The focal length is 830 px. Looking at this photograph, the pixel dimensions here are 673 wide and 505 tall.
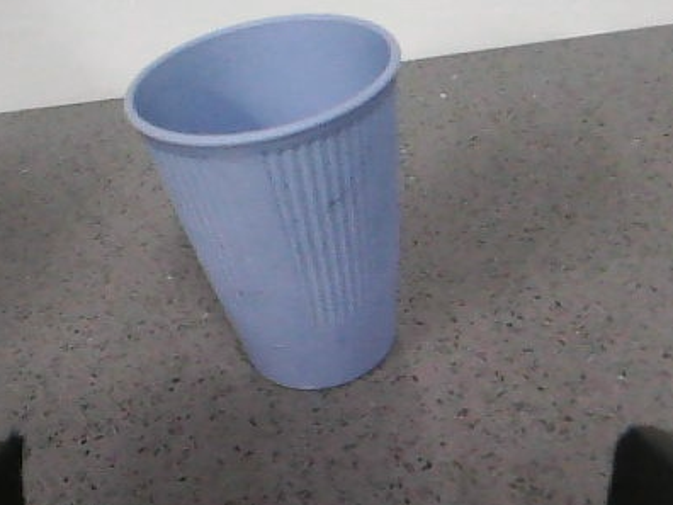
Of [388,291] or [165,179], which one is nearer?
[165,179]

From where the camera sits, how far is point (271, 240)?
0.768 feet

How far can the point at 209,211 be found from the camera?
23.3 centimetres

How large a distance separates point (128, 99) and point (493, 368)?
5.78 inches

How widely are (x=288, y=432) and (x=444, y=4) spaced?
29.5 cm

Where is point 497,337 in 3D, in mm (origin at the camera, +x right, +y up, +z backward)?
(57, -30, -294)

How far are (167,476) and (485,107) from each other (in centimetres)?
25.6

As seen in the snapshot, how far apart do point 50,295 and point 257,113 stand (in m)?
0.140

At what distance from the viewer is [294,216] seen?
23.0 centimetres

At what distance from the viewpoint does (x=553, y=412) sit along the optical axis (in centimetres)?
26.3

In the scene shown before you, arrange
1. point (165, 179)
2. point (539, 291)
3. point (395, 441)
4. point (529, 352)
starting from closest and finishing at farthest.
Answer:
point (165, 179) → point (395, 441) → point (529, 352) → point (539, 291)

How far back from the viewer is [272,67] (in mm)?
277

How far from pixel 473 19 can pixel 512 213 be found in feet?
0.562

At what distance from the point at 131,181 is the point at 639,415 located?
0.908ft

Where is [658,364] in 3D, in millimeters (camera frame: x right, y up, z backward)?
(104, -36, -272)

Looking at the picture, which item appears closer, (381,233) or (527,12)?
(381,233)

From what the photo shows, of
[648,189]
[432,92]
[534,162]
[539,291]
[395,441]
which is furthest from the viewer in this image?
[432,92]

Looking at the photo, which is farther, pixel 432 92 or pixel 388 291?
pixel 432 92

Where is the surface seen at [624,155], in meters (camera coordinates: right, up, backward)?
(0.129, 0.043, -0.376)

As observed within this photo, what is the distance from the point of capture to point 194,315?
0.330m

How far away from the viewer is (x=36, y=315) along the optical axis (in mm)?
348

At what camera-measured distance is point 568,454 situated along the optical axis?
249 mm

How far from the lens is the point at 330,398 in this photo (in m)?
0.281
